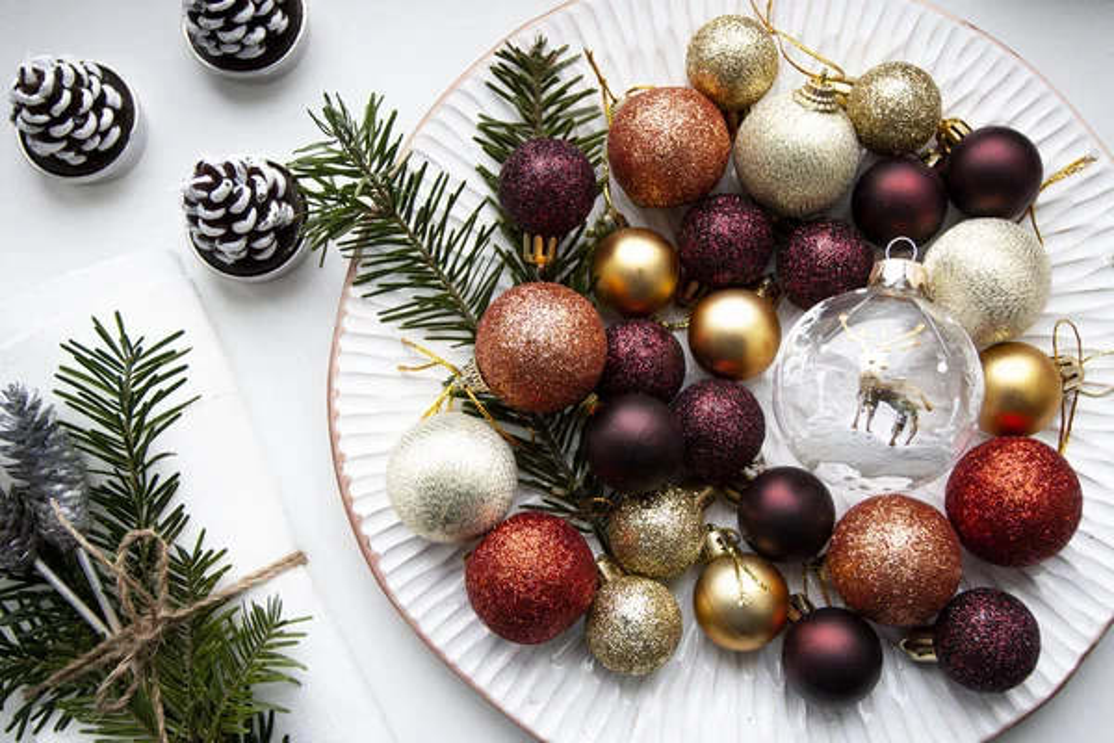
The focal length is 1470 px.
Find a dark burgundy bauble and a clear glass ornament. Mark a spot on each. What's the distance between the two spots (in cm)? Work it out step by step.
Dark burgundy bauble: pixel (634, 443), depth ≈ 42.7 cm
Clear glass ornament: pixel (879, 385), depth ≈ 41.2 cm
Difference in the image plane ≈ 7.0 cm
Depth difference = 42.7 − 41.2 = 1.5 cm
Straight-line distance = √(difference in the image plane² + depth difference²) = √(7.0² + 1.5²) = 7.2 cm
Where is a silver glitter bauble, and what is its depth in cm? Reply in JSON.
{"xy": [797, 151], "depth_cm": 44.4}
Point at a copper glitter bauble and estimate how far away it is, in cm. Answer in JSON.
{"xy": [895, 560], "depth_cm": 43.2}
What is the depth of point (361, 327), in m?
0.472
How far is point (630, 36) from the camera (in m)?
0.478
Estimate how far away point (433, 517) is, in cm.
43.8
